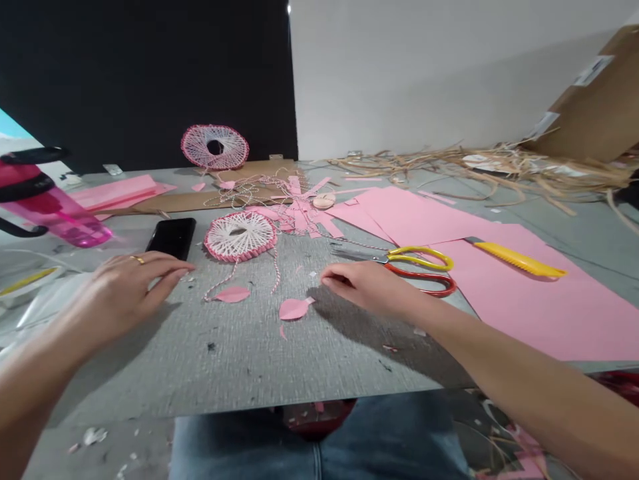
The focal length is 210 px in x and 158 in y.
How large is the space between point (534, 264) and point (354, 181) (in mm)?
461

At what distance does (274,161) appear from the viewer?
0.761m

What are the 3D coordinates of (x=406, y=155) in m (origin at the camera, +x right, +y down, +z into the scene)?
(0.315, -0.407, 0.798)

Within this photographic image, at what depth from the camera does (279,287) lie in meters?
0.334

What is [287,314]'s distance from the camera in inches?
11.64

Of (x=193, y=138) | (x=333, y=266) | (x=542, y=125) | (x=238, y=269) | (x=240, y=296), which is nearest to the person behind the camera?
(x=333, y=266)

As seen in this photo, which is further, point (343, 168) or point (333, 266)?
point (343, 168)

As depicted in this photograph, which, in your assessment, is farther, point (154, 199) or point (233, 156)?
point (233, 156)

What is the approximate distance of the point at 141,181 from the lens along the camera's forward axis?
0.635 meters

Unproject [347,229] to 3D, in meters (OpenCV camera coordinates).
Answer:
(0.058, -0.030, 0.453)

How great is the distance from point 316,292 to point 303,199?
0.328 metres

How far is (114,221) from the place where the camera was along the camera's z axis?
470 mm

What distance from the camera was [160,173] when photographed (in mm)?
685

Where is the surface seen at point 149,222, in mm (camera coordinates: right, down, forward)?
(-401, -53, 464)

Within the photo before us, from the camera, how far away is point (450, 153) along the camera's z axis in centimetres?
80.3

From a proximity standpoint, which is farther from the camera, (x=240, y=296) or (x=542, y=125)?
(x=542, y=125)

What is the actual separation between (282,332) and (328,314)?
68 mm

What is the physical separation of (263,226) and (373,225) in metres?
0.236

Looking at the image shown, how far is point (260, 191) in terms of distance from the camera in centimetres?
55.9

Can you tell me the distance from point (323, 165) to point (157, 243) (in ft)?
1.972

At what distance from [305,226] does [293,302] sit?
0.723ft

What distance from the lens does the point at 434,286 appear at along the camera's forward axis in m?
0.343

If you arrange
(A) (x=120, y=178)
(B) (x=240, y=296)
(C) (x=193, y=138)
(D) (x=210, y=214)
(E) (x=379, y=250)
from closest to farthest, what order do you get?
(B) (x=240, y=296) < (E) (x=379, y=250) < (D) (x=210, y=214) < (C) (x=193, y=138) < (A) (x=120, y=178)
